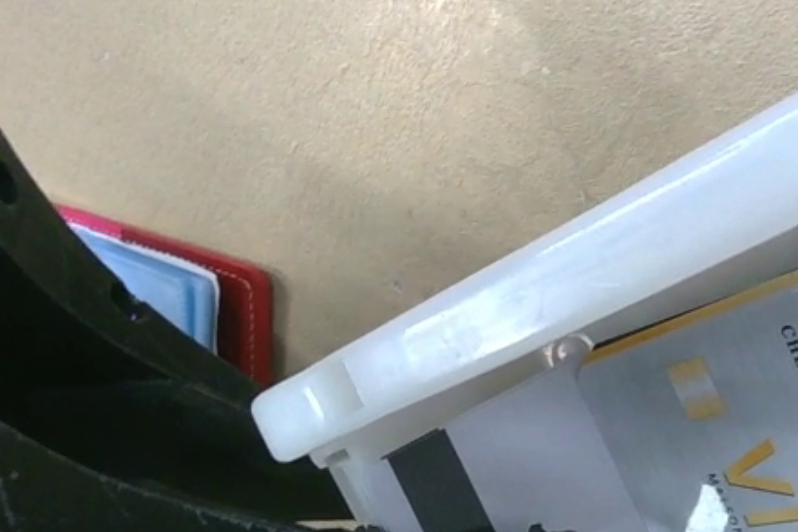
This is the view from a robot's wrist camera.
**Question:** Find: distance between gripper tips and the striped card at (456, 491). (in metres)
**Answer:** Approx. 0.007 metres

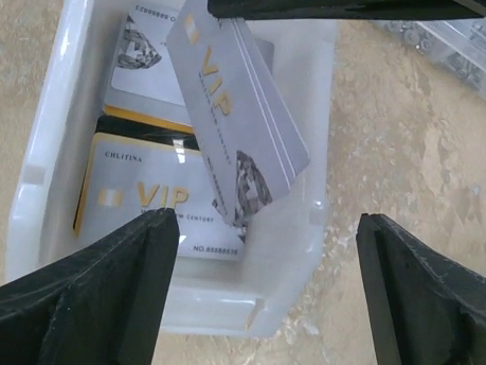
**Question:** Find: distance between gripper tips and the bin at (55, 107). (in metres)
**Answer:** Approx. 0.089 metres

